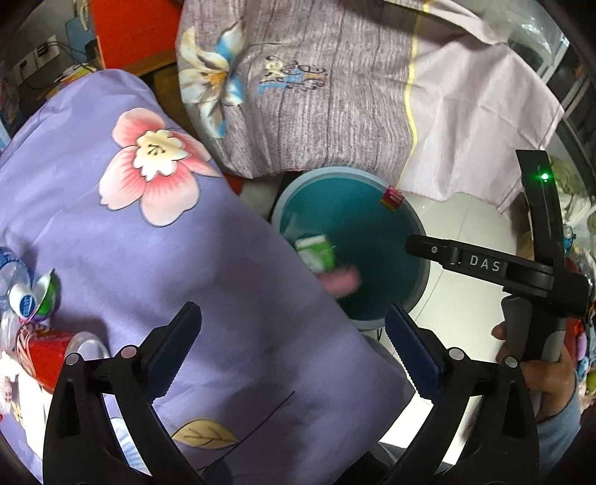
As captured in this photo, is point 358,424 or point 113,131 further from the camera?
point 113,131

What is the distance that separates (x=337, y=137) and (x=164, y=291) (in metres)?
0.307

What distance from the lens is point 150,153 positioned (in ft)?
0.599

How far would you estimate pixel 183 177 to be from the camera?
7.42 inches

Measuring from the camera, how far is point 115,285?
0.149 metres

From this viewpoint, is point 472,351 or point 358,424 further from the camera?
point 472,351

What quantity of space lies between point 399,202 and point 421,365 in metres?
0.311

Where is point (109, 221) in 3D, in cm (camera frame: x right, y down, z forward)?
(-17.4, -2.0, 16.7)

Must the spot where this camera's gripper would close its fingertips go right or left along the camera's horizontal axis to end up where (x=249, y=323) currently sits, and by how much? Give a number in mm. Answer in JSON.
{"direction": "left", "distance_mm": 30}

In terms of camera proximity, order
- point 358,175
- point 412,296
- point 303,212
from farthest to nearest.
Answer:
point 303,212
point 358,175
point 412,296

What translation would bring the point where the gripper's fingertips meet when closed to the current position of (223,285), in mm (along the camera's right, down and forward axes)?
(-51, -2, 35)

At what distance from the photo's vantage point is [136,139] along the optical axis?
0.591 feet

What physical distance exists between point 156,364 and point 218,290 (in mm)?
103

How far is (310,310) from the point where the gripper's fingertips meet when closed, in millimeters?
50

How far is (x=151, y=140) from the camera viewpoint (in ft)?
0.604

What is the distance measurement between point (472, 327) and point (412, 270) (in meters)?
0.809

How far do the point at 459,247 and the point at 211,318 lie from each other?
0.182m

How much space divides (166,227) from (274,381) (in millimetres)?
150

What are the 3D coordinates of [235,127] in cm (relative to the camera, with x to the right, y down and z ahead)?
(-12.6, -25.8, 45.9)

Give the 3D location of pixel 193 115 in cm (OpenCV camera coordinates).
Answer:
(-20.2, -26.3, 39.1)

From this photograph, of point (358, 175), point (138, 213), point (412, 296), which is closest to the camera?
point (138, 213)

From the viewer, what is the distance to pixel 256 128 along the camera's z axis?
371 mm

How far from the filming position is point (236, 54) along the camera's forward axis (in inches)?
12.35

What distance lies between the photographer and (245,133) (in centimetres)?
46.7

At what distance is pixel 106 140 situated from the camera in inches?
6.94

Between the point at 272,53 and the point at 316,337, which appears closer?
the point at 316,337

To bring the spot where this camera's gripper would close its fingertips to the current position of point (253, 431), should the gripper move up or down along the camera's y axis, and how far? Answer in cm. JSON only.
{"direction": "down", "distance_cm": 10.8}
